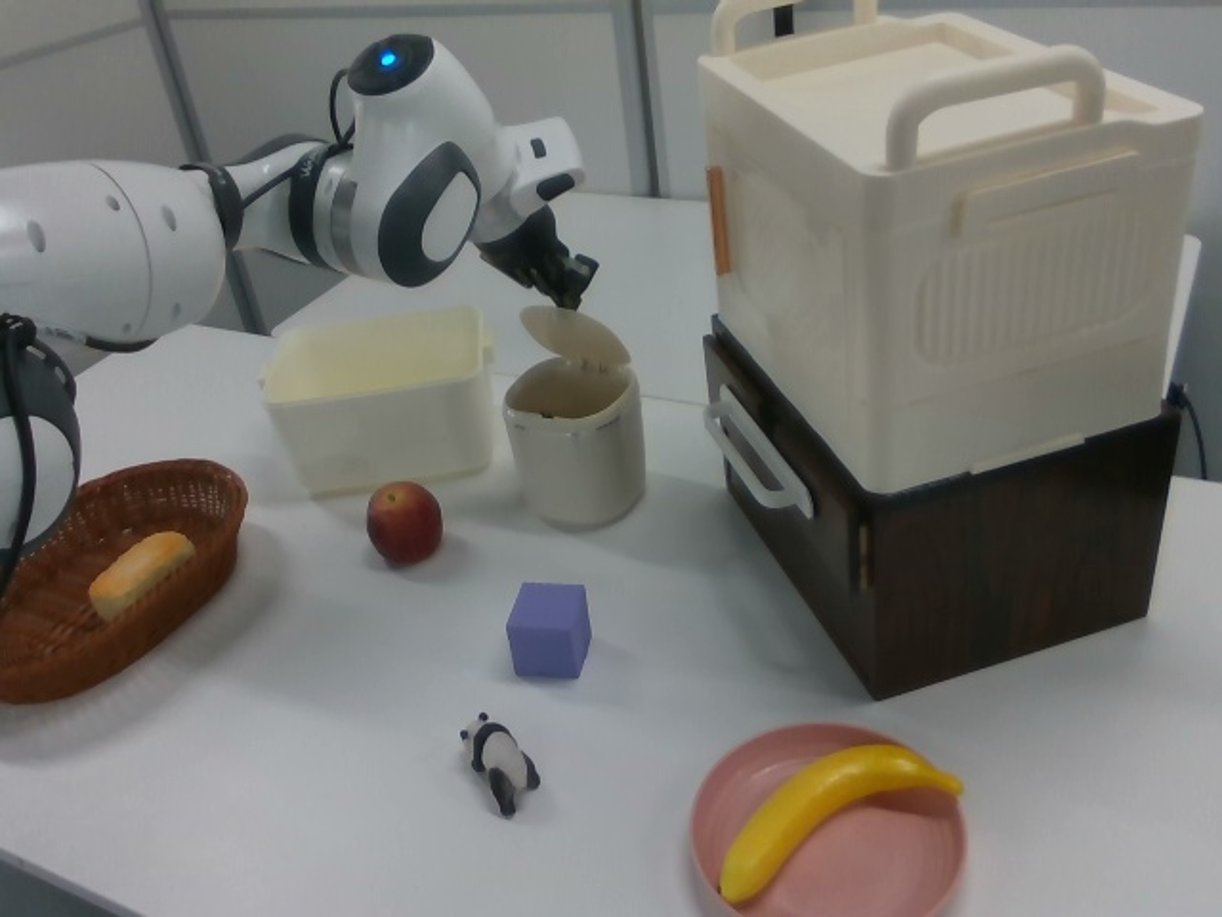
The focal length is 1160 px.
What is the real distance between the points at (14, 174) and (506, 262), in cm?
46.1
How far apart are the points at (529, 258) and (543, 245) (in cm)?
1.7
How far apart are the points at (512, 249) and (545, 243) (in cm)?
3.2
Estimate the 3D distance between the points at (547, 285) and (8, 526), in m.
0.608
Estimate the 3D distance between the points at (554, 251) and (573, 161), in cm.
10.4
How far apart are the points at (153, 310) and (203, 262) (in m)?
0.042
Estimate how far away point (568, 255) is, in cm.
105.4
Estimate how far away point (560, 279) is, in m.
1.100
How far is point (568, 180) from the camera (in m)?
0.964
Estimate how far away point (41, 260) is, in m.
0.610
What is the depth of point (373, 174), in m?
0.848
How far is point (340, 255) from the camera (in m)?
0.878
